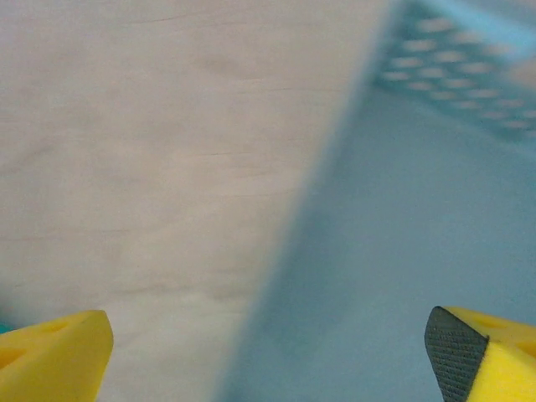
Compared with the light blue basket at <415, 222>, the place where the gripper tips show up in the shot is lower.
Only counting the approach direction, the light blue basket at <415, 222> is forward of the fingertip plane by 12 cm.
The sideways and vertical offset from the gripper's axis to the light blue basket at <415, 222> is 10 cm to the right and 3 cm down.
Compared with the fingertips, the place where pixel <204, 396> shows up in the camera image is lower.
